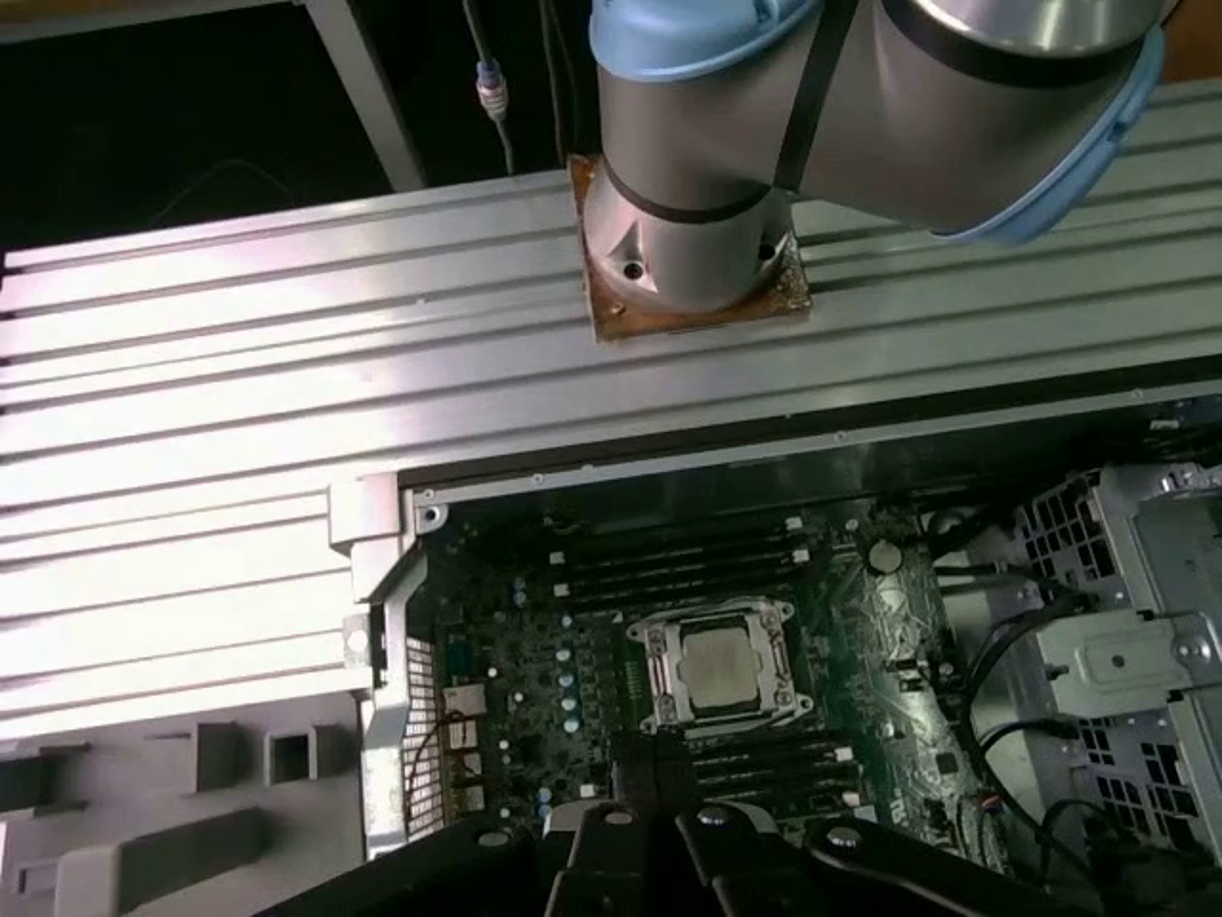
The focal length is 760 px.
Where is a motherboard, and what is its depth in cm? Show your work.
Position in the image: (783, 635)
Edge pixels: (440, 696), (955, 674)
Size in the image = sqrt((955 - 440)^2 + (696 - 674)^2) = 515 px
True size ≈ 30.4 cm
Distance from the camera = focal length * true size / size in the image = 760 * 30.4 / 515 = 44.9 cm
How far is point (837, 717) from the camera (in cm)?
44.6
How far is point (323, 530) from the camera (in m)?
0.519
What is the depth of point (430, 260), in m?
0.577
